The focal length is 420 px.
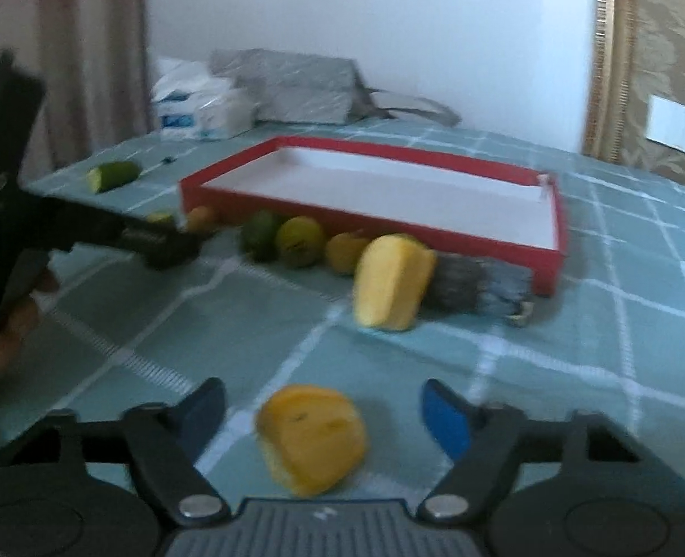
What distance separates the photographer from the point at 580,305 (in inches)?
10.24

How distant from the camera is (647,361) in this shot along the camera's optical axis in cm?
20.9

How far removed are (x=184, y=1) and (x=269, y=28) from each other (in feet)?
1.091

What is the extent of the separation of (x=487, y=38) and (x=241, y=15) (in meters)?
0.643

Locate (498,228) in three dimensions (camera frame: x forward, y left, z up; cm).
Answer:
(35.4, -13.8, 4.4)

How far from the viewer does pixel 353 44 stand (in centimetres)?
88.9

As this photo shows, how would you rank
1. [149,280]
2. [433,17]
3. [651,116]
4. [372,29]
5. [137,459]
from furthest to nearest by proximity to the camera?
[372,29] > [433,17] > [651,116] > [149,280] > [137,459]

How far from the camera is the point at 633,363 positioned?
209 mm

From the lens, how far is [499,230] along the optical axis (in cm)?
35.1

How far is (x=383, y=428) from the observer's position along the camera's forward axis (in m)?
0.178

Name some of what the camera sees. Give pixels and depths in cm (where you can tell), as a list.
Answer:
- red tray (558, 240)
- tissue box (201, 112): 60.4 cm

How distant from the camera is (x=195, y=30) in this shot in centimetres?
102.9

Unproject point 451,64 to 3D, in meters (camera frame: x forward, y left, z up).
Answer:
(0.826, -0.245, 0.474)

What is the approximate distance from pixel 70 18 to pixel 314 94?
86.1 cm

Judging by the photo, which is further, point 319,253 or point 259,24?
point 259,24

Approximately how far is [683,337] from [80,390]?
1.264 feet

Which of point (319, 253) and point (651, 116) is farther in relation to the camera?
point (651, 116)

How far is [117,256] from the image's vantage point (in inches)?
12.05
